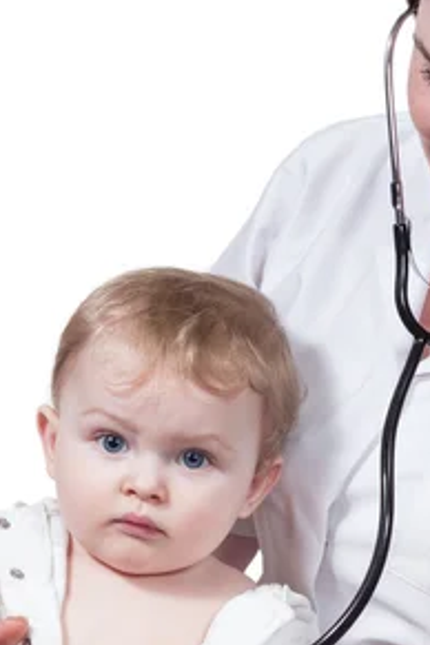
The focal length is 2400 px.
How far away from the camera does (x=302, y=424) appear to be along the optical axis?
242cm

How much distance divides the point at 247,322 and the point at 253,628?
296mm

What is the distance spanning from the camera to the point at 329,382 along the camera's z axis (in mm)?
2428

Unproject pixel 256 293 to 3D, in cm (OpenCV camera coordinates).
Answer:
(4, -3, 238)

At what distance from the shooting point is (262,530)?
8.11 feet

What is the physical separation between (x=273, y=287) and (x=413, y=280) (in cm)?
19

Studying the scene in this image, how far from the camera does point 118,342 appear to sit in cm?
222

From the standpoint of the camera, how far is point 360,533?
234cm

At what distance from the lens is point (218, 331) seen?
2.25 metres

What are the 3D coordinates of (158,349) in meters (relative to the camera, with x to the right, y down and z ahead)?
(-0.05, 0.02, 2.20)

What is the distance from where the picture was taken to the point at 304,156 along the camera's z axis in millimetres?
2633

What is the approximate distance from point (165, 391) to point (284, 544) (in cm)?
31

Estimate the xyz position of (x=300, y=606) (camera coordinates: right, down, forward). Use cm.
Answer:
(8, 27, 226)

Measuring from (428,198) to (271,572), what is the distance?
422 millimetres

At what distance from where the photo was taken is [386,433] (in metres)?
2.23

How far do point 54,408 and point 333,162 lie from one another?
1.62 ft

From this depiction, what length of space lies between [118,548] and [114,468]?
0.08 m

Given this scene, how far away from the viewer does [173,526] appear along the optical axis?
2223 millimetres
